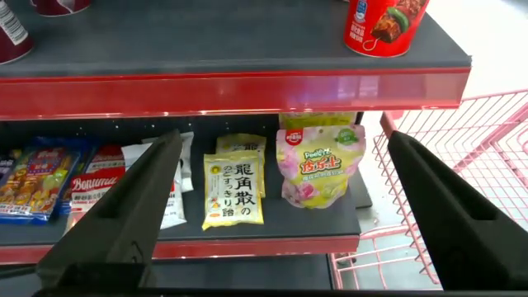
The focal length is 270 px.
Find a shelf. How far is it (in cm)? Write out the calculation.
Position in the image: (247, 91)
Endpoints: (22, 60), (467, 56)
Span in pixels = √((467 − 22)² + (60 − 56)²) = 445 px
Physical span ≈ 42.5 cm
Depth = focal length × physical span ÷ span in pixels = 270 × 42.5 ÷ 445 = 25.8 cm
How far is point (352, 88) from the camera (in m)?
0.257
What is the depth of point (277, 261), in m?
0.914
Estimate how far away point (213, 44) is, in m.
0.273
